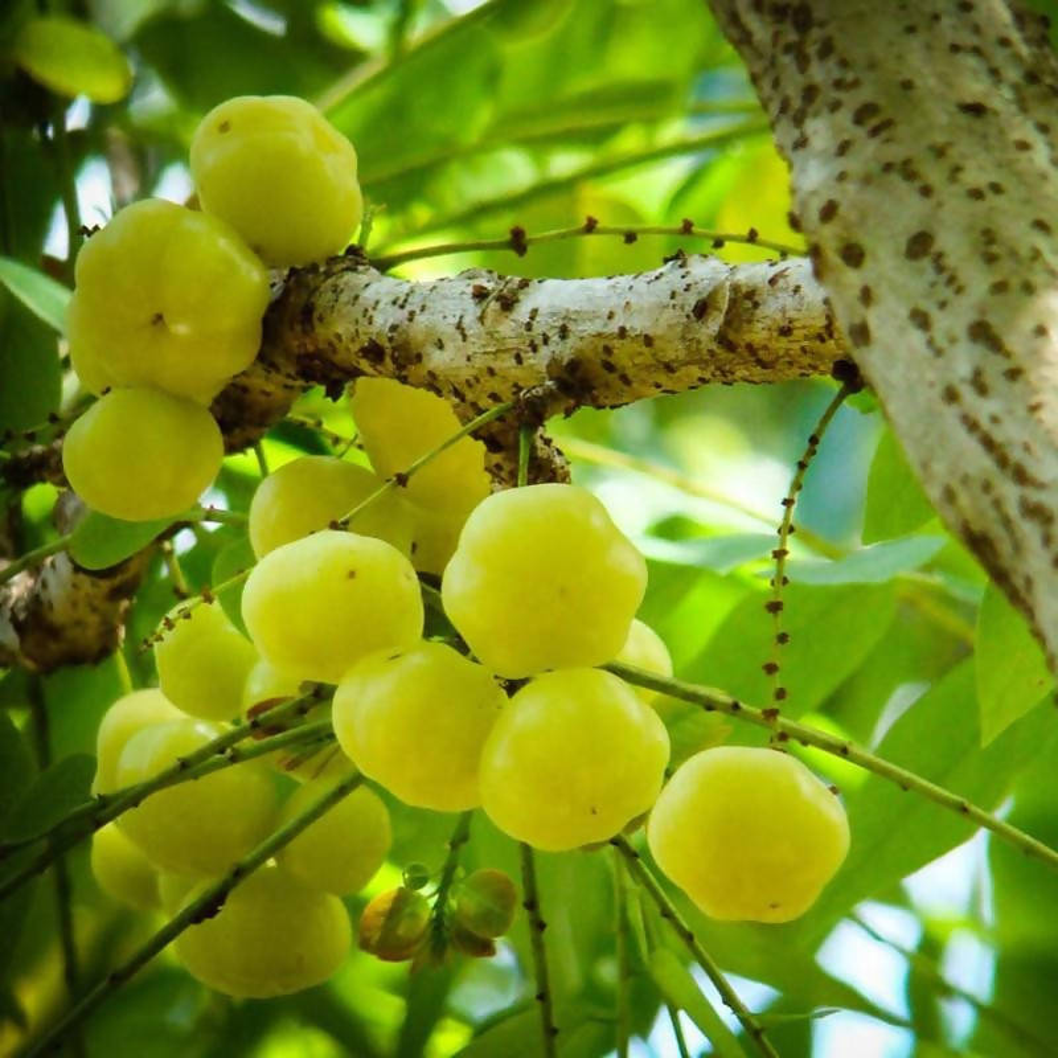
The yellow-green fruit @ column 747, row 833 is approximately two centimetres in width.
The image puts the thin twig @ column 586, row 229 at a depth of twenty-six centimetres.
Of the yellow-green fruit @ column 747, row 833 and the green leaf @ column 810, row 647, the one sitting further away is the green leaf.
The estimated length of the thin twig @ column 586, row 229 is five centimetres.
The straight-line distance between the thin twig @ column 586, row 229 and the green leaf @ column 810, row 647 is eight centimetres.
